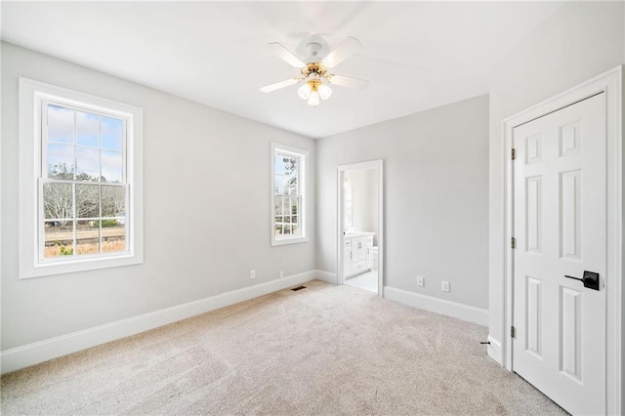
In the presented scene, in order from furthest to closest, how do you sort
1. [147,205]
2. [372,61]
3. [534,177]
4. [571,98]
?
[147,205], [372,61], [534,177], [571,98]

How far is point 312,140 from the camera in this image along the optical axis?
504 cm

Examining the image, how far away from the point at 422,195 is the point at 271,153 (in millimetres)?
2476

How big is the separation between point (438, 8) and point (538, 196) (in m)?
1.56

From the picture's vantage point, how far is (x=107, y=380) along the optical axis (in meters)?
2.06

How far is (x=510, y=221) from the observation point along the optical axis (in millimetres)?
2201

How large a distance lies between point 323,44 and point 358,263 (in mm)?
4249

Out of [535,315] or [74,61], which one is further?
[74,61]

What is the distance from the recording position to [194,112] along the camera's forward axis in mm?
3346

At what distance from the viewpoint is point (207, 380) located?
81.2 inches

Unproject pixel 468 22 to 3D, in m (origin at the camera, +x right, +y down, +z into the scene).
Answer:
(1.17, -1.39, 1.90)

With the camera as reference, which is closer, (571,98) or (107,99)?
(571,98)

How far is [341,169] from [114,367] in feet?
12.9

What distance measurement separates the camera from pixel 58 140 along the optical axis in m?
2.46

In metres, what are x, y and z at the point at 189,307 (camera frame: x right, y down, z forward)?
(-1.58, 1.28, 3.28)

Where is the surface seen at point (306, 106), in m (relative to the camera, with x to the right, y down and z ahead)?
(-0.09, -1.38, 3.48)

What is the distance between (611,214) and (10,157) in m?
4.37

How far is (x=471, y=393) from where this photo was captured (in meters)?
1.90

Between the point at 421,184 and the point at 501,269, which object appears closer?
the point at 501,269

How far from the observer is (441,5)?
1.73 meters

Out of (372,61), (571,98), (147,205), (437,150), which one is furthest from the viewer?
(437,150)

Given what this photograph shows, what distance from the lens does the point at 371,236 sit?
19.1 feet

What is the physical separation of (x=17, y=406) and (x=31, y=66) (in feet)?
8.90
